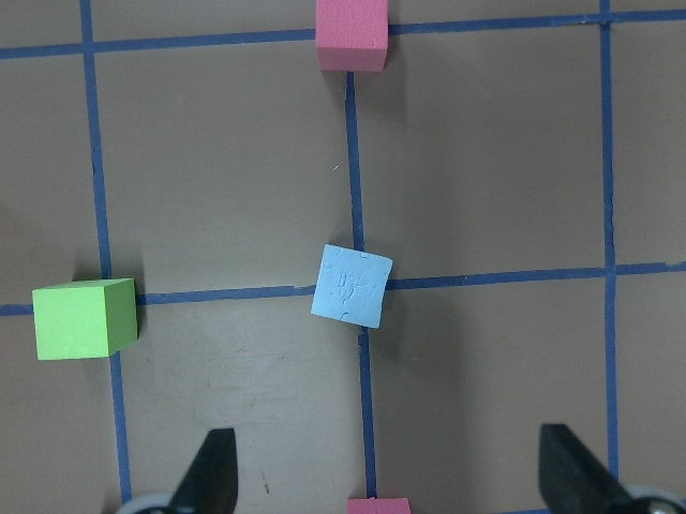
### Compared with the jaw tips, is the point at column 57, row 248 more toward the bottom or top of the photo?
Top.

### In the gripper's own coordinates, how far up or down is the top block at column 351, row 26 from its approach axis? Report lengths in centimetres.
21.7 centimetres up.

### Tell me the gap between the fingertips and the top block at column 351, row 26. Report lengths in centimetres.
34.5 centimetres.

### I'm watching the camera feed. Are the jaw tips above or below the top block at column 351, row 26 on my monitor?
Below.

